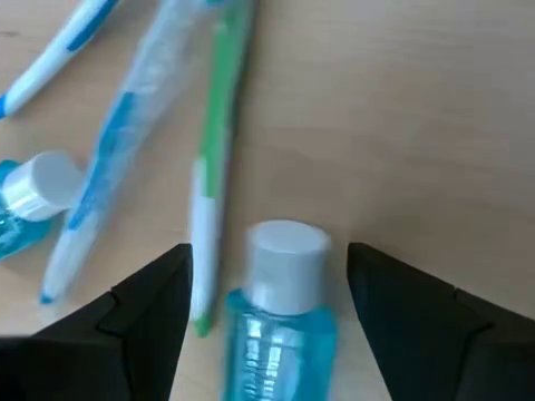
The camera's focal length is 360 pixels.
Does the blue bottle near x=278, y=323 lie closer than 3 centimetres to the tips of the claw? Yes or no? yes
